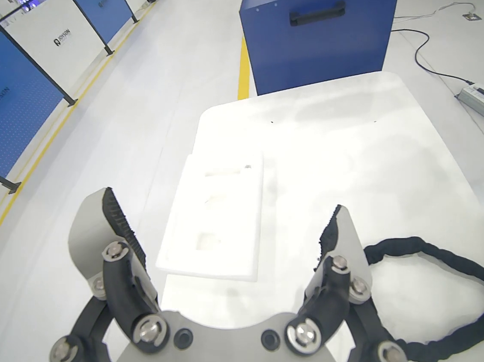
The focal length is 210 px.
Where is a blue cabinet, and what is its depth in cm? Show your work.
Position in the image: (317, 30)
Edge pixels: (243, 30), (390, 30)
Size in the image = 390 − 243 = 147 px
Real size ≈ 41.1 cm
Distance = focal length × real size / size in the image = 210 × 41.1 / 147 = 58.7 cm
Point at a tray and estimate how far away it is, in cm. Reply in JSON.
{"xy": [189, 261], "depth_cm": 39.9}
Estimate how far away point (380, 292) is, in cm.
31.1
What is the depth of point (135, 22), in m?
4.145
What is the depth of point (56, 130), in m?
2.549
